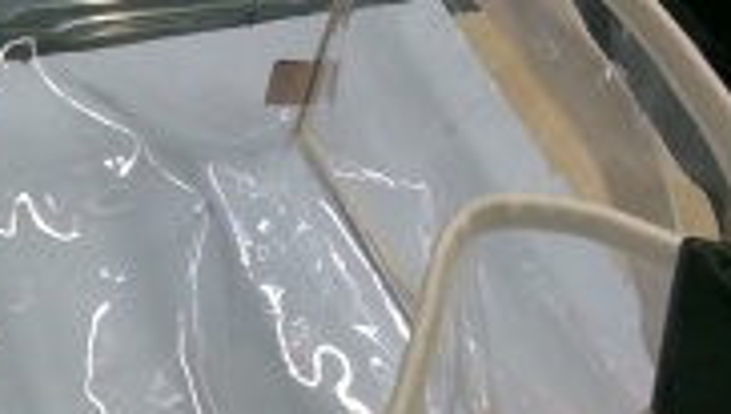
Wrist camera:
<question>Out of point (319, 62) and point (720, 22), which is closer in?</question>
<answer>Point (319, 62) sits closer.</answer>
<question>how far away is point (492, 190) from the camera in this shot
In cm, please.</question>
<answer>Roughly 45 centimetres from the viewpoint.</answer>
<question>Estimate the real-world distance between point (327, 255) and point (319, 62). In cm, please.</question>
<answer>It's about 9 centimetres.</answer>
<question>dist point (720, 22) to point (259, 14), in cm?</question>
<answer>Looks like 132 centimetres.</answer>
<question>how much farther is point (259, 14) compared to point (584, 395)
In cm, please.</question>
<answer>The gap is 6 centimetres.</answer>
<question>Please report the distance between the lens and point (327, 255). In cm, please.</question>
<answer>About 40 centimetres from the camera.</answer>
